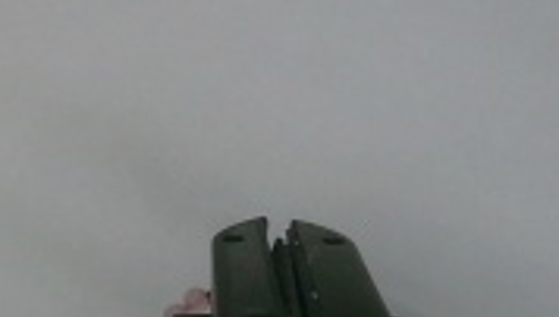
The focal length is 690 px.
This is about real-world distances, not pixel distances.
Query: How far would I have to move to get from the spot at (438, 17) to the spot at (529, 158) in a straight line?
Result: Approx. 0.046 m
Query: What distance separates the spot at (180, 211) from the camera?
Result: Approx. 0.154 m
Query: Distance of the spot at (67, 202) from the lens?
Result: Approx. 0.153 m
Query: What's the camera depth reading for the spot at (422, 167)?
Result: Approx. 0.165 m
